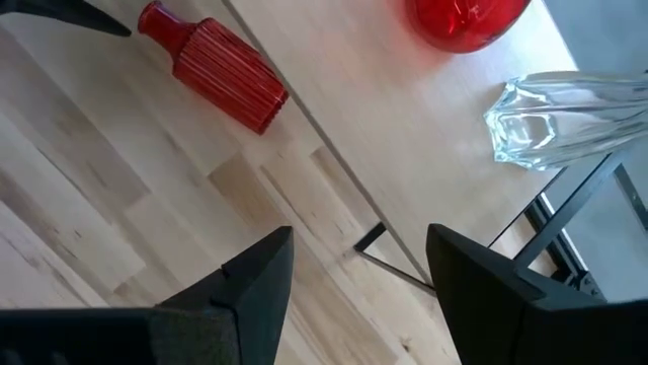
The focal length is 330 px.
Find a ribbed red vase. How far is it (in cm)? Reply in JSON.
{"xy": [221, 69], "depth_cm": 26.0}
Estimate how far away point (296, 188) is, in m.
0.333
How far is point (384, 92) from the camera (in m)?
0.202
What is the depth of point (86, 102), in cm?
27.6
